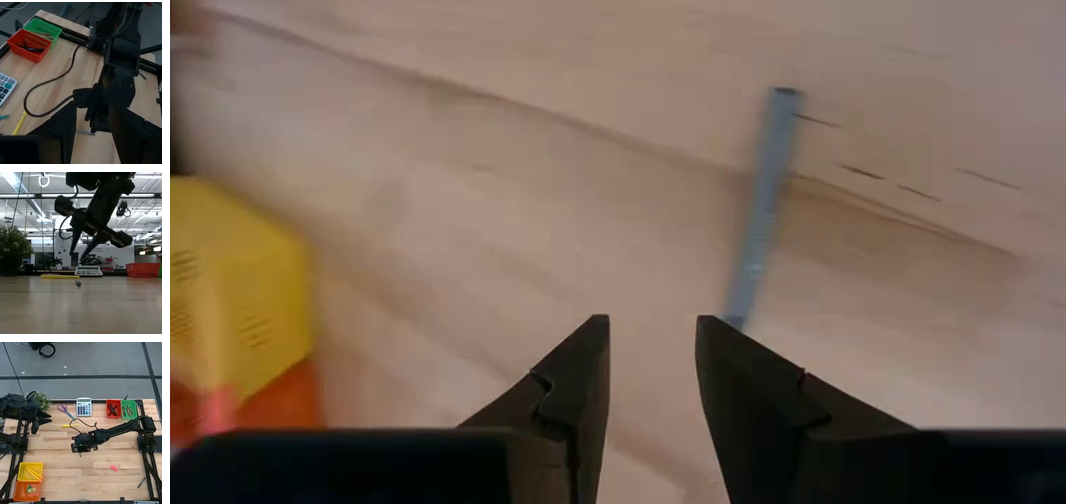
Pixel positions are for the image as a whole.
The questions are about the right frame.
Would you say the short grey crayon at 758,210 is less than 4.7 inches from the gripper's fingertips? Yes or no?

Yes

